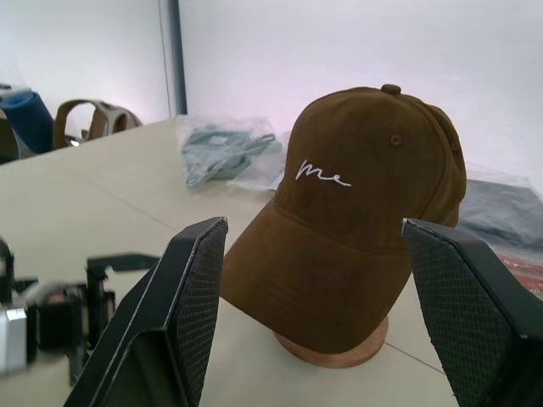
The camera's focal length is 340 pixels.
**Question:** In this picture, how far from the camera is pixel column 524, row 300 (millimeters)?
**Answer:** 61 mm.

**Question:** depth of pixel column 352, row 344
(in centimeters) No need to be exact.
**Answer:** 25 cm.

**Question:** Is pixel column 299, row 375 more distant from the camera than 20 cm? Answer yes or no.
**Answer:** Yes.

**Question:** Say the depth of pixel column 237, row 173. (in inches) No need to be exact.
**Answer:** 27 in.

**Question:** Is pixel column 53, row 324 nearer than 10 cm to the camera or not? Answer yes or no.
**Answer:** No.

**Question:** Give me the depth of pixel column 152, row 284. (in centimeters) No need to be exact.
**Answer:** 7 cm.

